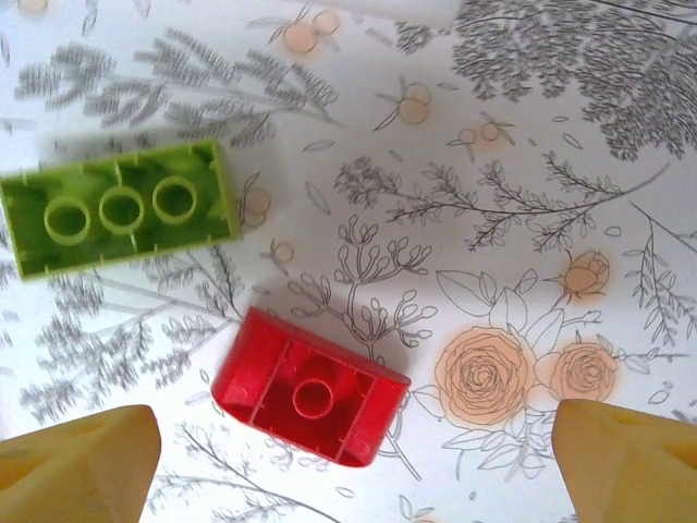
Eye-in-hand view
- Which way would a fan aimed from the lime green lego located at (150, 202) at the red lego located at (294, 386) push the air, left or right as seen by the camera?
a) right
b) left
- a)
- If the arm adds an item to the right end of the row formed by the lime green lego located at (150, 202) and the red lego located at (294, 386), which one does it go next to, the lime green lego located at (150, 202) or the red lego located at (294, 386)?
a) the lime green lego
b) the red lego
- b)
